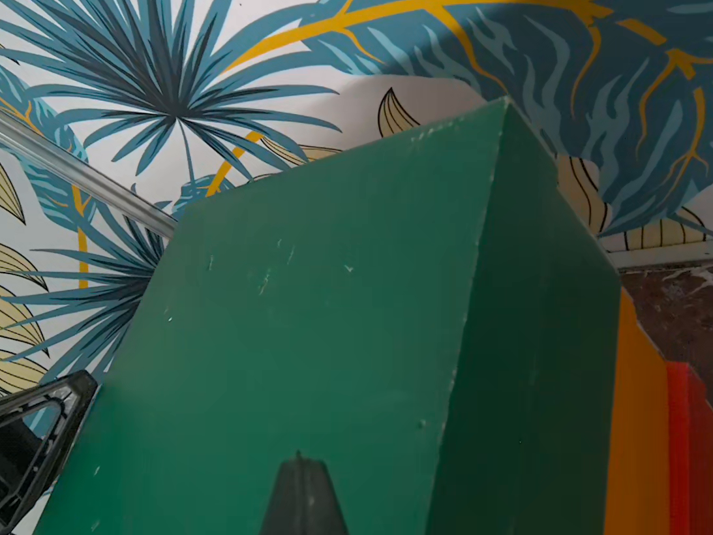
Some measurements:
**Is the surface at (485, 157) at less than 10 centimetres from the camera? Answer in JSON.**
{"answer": false}

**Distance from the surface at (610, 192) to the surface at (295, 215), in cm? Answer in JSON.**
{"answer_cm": 43.9}

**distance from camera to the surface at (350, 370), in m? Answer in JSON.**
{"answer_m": 0.165}

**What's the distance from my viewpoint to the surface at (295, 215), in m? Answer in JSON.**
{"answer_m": 0.231}

